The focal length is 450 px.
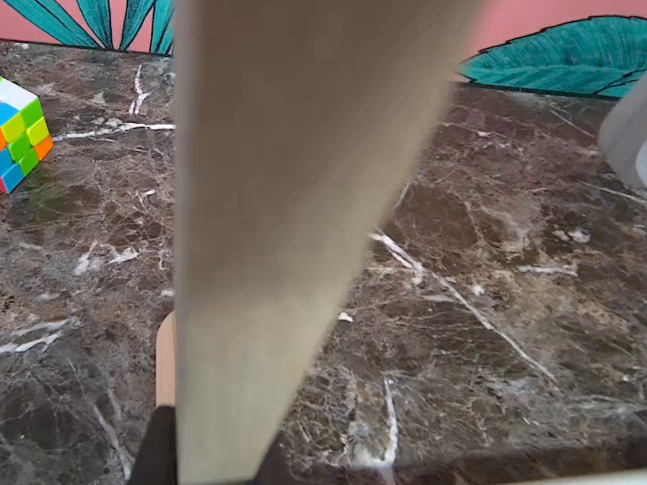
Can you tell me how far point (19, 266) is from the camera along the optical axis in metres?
0.276

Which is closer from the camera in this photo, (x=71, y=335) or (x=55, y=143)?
(x=71, y=335)

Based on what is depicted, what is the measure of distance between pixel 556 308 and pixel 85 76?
16.63 inches

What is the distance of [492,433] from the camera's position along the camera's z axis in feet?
1.013

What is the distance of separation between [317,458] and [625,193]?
346 millimetres

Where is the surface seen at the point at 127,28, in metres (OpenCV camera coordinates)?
(-0.207, -0.214, 0.431)

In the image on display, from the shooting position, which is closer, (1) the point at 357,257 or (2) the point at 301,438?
(1) the point at 357,257

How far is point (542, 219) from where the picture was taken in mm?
418

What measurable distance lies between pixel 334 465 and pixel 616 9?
486 millimetres

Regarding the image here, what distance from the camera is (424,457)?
0.951 feet

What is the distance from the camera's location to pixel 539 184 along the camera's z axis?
441 mm

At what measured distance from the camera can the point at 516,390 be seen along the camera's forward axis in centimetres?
32.8

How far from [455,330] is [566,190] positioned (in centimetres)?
18.3

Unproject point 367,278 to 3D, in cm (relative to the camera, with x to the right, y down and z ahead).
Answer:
(2.6, 2.1, 34.4)

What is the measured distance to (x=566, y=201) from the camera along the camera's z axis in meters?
0.435

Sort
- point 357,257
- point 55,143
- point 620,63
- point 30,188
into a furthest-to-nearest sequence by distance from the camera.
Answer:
point 620,63 > point 55,143 > point 30,188 > point 357,257

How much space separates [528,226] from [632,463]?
0.153m

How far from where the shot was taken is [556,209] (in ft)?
1.404

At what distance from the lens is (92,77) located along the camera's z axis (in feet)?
1.267

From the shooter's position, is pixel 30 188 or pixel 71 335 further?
pixel 30 188

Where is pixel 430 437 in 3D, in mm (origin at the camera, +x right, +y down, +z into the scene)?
(54, 99, 297)

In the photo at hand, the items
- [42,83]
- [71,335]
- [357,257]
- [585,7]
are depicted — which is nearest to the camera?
[357,257]

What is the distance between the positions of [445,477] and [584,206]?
25.5cm
